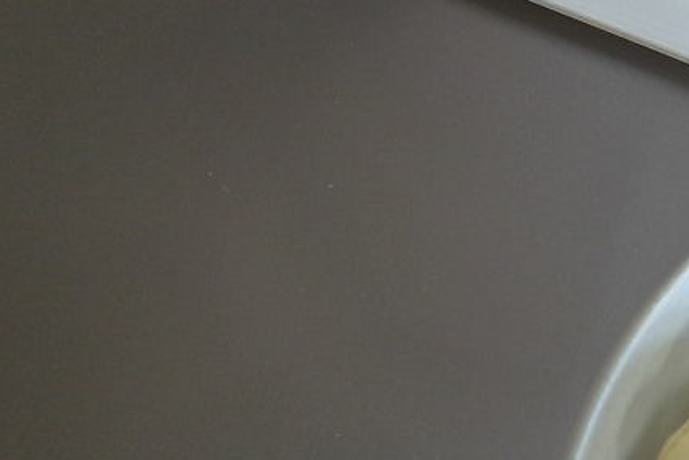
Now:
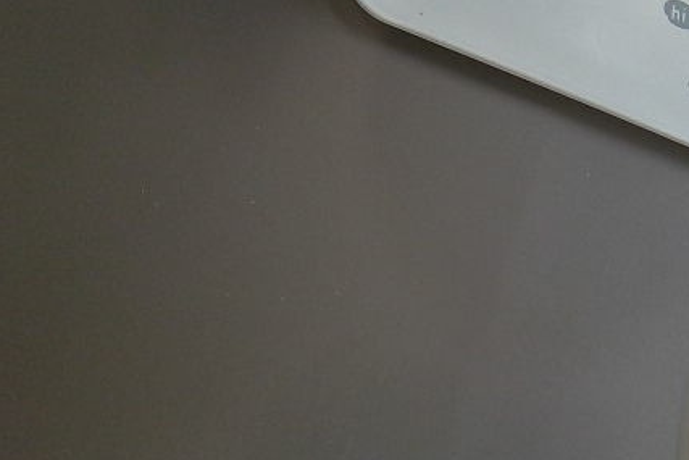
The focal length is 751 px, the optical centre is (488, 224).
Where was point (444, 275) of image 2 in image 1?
[545, 269]
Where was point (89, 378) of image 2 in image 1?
[155, 381]
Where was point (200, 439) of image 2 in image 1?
[276, 451]
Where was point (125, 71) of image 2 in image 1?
[192, 39]
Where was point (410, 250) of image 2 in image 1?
[507, 241]
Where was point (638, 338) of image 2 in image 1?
out of view
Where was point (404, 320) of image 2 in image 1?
[500, 320]
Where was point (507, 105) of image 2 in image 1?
[617, 75]
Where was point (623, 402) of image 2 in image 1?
out of view
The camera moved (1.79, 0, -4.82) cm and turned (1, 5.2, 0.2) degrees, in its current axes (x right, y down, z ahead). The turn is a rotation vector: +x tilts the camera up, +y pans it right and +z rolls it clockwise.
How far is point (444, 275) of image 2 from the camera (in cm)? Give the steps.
In image 1: (545, 269)
Lens distortion: small
Corrected for the turn = (545, 269) rotated by (-1, -5.2, -0.2) degrees = (477, 282)
Disparity in x = 477 − 444 = 33 px
Pixels from centre = 477 − 488 = -11 px
Depth = (focal length × move right − pixels from centre × move ahead) / disparity = (751 × 1.79 − (-11) × (-4.82)) / 33 = (1344.29 − 53.02) / 33 = 1291.27 / 33 = 39.1 cm
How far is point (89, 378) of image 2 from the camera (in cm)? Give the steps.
In image 1: (155, 381)
Lens distortion: small
Corrected for the turn = (155, 381) rotated by (-1, -5.2, -0.2) degrees = (69, 404)
Disparity in y = 404 − 378 = 26 px
Pixels from centre = 404 − 224 = 180 px
Depth = (focal length × move down − pixels from centre × move ahead) / disparity = (751 × 0 − 180 × (-4.82)) / 26 = (0 − (-867.6)) / 26 = 867.6 / 26 = 33.4 cm
